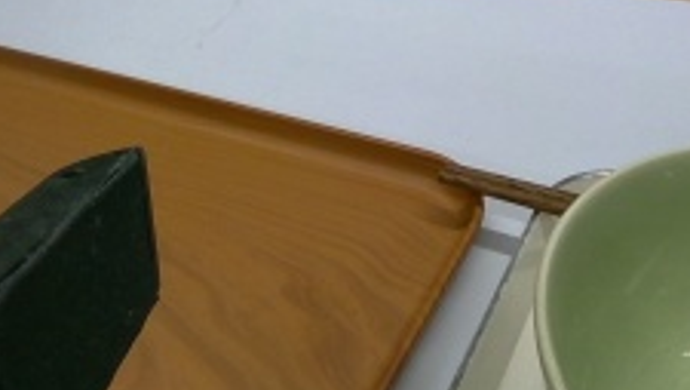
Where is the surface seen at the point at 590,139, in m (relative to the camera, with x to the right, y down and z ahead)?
(0.107, -0.024, 0.282)

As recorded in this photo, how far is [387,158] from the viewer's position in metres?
0.273

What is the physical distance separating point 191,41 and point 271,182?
15.5 centimetres

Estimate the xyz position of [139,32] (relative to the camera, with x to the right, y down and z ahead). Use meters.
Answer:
(-0.125, -0.100, 0.406)

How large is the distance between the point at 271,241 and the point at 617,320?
12.5 centimetres

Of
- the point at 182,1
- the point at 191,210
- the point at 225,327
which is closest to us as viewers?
the point at 225,327

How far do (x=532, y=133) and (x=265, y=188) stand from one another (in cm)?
11.9

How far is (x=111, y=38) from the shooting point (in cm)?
40.4

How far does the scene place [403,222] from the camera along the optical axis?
249 mm

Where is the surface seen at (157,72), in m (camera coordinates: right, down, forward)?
(-0.101, -0.067, 0.364)

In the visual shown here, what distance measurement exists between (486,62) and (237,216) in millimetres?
161

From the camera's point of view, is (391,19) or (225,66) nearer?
(225,66)

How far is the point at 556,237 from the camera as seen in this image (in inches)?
5.76

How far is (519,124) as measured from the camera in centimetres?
29.6

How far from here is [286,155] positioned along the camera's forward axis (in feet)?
0.948

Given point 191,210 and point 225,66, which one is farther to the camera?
point 225,66

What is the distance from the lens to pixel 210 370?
0.207m

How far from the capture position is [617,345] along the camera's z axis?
17.1 centimetres

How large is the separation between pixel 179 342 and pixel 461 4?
0.277 meters

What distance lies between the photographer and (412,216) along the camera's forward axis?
0.251m

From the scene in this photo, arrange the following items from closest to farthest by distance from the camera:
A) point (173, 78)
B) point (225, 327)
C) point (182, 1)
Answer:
1. point (225, 327)
2. point (173, 78)
3. point (182, 1)

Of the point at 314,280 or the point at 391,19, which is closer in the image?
the point at 314,280

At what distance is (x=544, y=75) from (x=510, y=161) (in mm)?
76
